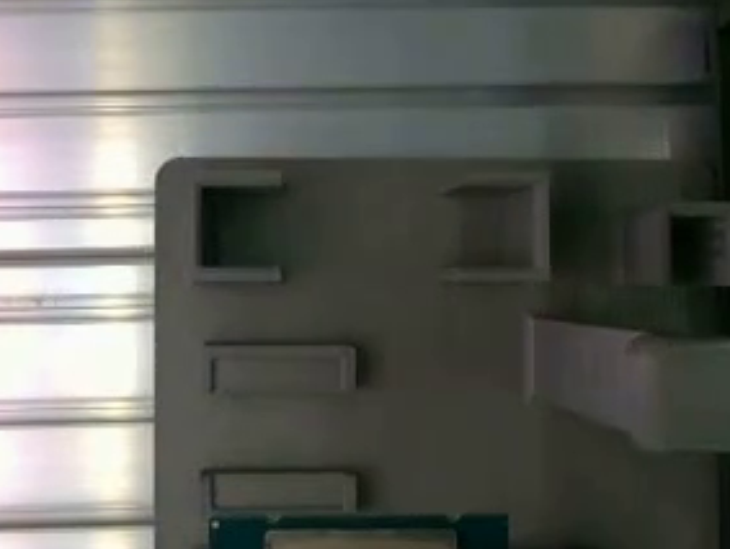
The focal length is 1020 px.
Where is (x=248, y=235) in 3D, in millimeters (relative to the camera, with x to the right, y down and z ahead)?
(-45, -15, 387)

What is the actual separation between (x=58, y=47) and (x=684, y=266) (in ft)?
0.834

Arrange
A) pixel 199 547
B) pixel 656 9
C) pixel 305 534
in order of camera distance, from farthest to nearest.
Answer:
pixel 656 9 > pixel 199 547 > pixel 305 534

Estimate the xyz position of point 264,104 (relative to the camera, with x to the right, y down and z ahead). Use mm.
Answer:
(-39, -66, 393)

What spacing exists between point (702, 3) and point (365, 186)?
155 millimetres

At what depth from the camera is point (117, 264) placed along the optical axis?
38.8cm

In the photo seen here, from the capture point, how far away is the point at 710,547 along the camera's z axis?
0.405 m

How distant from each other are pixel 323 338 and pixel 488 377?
0.065 m

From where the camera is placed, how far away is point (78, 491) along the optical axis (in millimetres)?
387

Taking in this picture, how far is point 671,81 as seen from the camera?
408 millimetres

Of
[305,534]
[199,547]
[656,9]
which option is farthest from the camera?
[656,9]

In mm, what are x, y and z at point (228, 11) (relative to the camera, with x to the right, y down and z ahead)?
(-53, -102, 391)

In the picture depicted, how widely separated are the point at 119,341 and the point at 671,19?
25.1cm

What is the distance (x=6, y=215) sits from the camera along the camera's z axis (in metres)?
0.384

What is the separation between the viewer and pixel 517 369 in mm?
397

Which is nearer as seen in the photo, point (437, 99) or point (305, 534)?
point (305, 534)

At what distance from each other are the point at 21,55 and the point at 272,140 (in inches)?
4.02

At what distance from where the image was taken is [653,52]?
0.408 meters

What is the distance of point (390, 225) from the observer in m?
0.391

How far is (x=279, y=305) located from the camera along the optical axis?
0.388m

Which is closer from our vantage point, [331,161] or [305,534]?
[305,534]

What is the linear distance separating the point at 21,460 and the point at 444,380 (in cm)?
16.4

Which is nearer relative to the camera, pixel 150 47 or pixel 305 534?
pixel 305 534
